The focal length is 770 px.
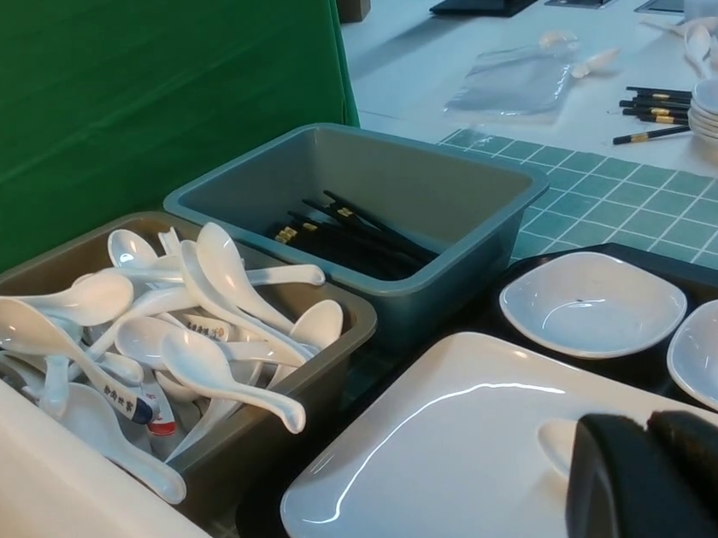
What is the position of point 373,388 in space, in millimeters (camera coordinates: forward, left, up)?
(584, -11, -91)

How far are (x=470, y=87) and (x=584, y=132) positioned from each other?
0.219m

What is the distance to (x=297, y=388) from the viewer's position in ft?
1.584

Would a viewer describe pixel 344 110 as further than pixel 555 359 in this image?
Yes

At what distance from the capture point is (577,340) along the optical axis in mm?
606

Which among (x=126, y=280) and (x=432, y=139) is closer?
(x=126, y=280)

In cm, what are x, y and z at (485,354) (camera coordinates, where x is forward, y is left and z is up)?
(59.0, -9.6, -6.5)

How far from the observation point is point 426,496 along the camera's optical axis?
497 millimetres

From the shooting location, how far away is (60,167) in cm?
66.2

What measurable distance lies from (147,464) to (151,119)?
0.387 m

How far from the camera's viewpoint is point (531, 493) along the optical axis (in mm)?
494

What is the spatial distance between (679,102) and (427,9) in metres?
0.702

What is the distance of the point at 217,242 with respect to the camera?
582mm

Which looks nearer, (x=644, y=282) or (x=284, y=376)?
(x=284, y=376)

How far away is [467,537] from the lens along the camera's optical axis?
18.53 inches

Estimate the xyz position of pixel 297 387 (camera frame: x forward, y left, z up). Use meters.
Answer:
(0.484, 0.038, -0.075)

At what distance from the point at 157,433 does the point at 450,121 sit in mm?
701

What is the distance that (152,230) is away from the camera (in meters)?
0.688

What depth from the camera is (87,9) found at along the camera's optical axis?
2.097ft

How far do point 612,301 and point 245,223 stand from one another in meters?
0.368

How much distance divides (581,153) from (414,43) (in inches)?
21.88

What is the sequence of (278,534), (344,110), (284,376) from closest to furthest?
(278,534) → (284,376) → (344,110)

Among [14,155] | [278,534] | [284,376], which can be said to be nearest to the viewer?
[278,534]
